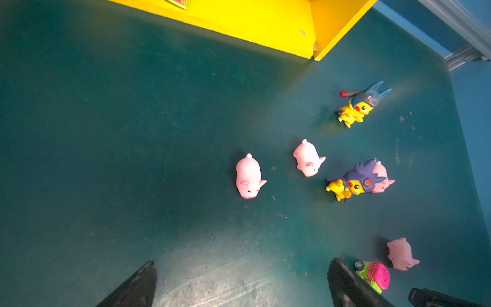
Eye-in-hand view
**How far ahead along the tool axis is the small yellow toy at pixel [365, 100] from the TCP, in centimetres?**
22.0

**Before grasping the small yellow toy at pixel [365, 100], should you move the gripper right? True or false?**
true

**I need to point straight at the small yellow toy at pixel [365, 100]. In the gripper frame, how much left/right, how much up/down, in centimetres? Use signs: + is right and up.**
[19.2, 5.3]

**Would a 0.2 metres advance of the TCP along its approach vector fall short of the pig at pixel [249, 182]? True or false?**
false

